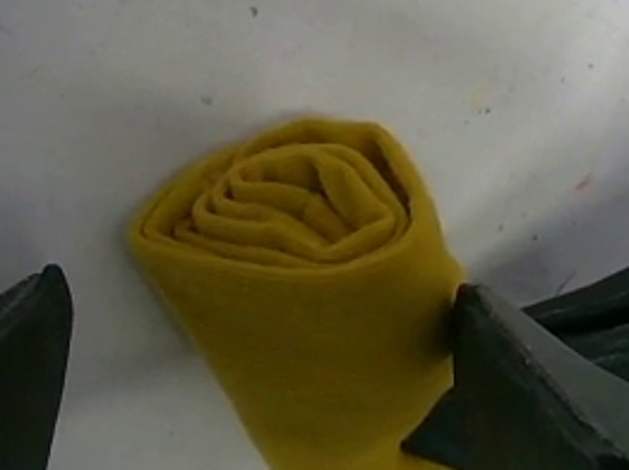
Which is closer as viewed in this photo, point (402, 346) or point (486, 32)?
point (402, 346)

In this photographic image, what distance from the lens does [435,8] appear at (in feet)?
0.596

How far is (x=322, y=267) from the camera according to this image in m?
0.153

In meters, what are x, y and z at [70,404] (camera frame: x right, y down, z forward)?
(-0.044, 0.030, 0.170)

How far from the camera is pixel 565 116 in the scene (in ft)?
0.710

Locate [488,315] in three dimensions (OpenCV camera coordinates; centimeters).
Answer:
(2.4, 1.1, 12.9)

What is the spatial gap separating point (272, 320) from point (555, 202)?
9.9 centimetres

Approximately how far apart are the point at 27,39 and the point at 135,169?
29 millimetres

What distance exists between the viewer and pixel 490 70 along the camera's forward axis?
197 mm

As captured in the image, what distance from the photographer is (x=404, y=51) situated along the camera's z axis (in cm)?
18.2

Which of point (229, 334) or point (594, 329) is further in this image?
point (594, 329)

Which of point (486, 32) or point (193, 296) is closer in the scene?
point (193, 296)

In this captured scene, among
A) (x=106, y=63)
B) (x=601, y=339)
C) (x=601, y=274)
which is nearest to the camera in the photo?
(x=106, y=63)

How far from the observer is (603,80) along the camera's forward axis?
0.719 ft

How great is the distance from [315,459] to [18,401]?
67mm

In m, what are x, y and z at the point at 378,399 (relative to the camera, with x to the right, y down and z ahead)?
(0.011, 0.029, 0.166)

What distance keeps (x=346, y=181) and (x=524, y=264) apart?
0.082 m

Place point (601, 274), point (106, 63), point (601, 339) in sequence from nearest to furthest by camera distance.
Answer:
point (106, 63) < point (601, 339) < point (601, 274)

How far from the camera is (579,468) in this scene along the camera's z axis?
3.31 inches

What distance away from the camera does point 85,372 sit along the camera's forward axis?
0.555ft

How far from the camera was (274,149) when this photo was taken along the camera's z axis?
0.167m

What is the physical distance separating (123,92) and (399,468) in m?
0.087
